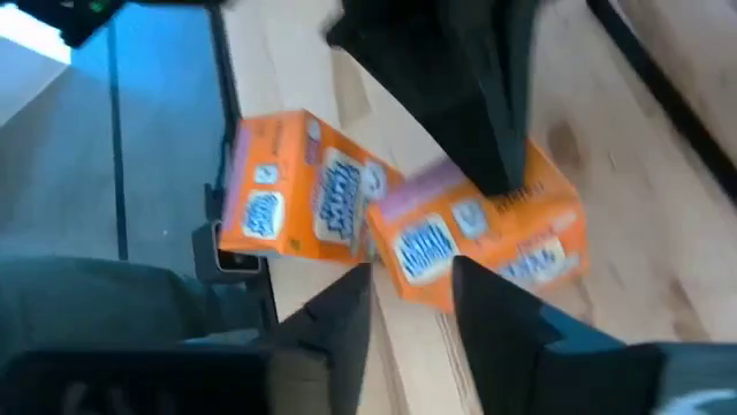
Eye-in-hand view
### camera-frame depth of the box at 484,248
Approximately 121 millimeters.

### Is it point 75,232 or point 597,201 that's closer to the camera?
Closer: point 597,201

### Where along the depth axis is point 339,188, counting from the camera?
Maybe 211 millimeters.

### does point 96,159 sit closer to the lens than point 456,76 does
Nope.

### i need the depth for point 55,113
2206 millimeters or so.

